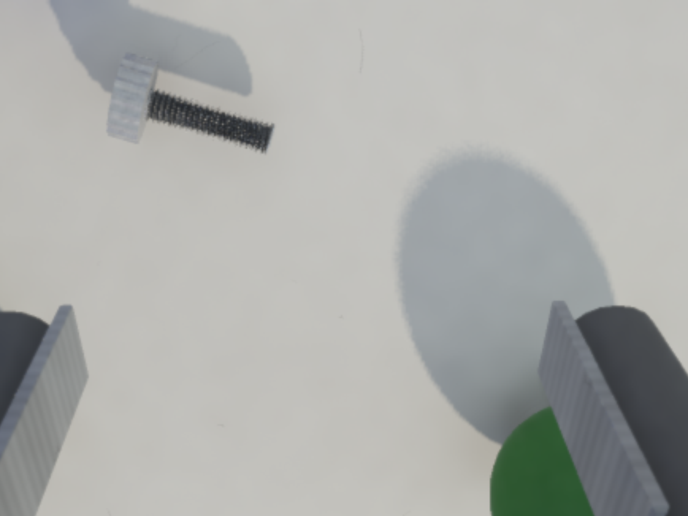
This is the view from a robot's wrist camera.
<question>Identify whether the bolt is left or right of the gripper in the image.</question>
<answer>left</answer>
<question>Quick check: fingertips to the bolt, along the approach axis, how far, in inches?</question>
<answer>3.5</answer>
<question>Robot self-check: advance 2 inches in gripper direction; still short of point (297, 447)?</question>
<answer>yes</answer>
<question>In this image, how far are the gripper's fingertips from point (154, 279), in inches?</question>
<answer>4.7</answer>
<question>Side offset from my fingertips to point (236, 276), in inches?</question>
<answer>0.8 to the left</answer>
